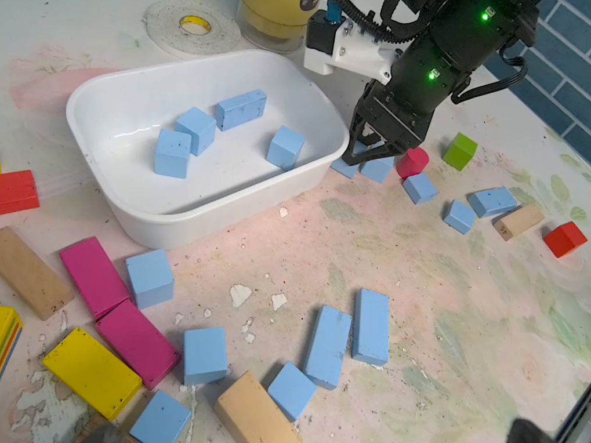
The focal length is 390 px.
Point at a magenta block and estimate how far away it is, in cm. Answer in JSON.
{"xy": [99, 283], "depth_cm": 29.9}
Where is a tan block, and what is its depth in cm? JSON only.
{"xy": [261, 430], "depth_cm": 26.3}
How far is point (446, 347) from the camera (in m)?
0.375
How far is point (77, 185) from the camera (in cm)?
35.3
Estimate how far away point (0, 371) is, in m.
0.255
